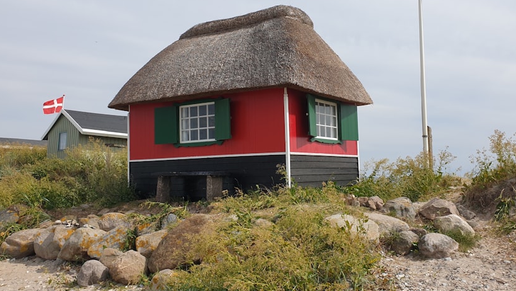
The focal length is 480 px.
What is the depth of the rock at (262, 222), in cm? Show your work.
Endpoints: (253, 221), (273, 224)
Physical span ≈ 27.7 cm
Span in pixels = √((273 - 253)² + (224 - 221)²) = 20 px
Depth = focal length · physical span / span in pixels = 480 · 27.7 / 20 = 664.8 cm
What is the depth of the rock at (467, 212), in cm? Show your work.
Endpoints: (455, 204), (476, 216)
Physical span ≈ 41.0 cm
Span in pixels = √((476 - 455)² + (216 - 204)²) = 24 px
Depth = focal length · physical span / span in pixels = 480 · 41.0 / 24 = 820.0 cm
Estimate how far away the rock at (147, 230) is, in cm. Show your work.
Endpoints: (135, 231), (156, 225)
Physical span ≈ 36.6 cm
Span in pixels = √((156 - 135)² + (231 - 225)²) = 22 px
Depth = focal length · physical span / span in pixels = 480 · 36.6 / 22 = 798.5 cm
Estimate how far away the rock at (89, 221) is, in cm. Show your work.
Endpoints: (78, 218), (98, 222)
Physical span ≈ 36.9 cm
Span in pixels = √((98 - 78)² + (222 - 218)²) = 20 px
Depth = focal length · physical span / span in pixels = 480 · 36.9 / 20 = 885.6 cm
